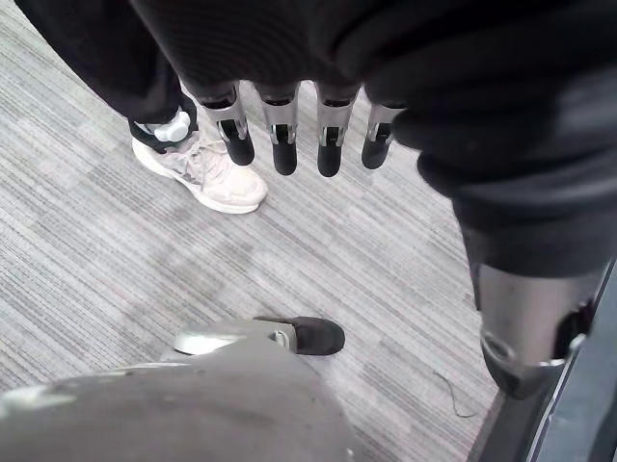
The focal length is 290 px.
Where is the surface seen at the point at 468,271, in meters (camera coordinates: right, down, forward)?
(0.327, 0.070, 0.632)

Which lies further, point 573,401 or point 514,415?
point 514,415

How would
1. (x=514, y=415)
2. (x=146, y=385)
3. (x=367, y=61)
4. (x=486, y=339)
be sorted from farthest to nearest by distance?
(x=514, y=415)
(x=146, y=385)
(x=486, y=339)
(x=367, y=61)

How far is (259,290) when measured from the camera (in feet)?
1.851

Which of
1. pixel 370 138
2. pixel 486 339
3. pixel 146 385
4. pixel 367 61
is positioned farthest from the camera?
pixel 370 138

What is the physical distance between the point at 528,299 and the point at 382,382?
0.554 m

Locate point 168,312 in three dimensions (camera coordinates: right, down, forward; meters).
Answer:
(-0.270, 0.132, 0.530)

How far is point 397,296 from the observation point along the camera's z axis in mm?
601

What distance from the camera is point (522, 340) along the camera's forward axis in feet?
0.264

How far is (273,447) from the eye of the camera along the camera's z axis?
0.118 m

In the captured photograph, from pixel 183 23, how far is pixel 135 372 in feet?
0.469

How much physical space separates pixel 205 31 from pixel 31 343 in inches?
25.79

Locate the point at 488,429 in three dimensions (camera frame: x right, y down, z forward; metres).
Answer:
(0.330, 0.366, 0.561)

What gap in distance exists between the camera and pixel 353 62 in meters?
0.064

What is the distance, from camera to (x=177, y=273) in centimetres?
54.6

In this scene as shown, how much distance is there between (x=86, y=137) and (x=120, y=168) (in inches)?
3.68

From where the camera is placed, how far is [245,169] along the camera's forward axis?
0.600 metres

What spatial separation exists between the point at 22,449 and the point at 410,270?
607 mm

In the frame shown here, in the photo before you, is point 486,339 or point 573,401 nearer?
point 486,339

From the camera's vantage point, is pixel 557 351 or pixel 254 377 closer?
pixel 557 351

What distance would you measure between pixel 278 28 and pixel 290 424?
15.7 cm

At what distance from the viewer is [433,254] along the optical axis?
2.072 feet

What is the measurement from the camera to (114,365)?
498mm
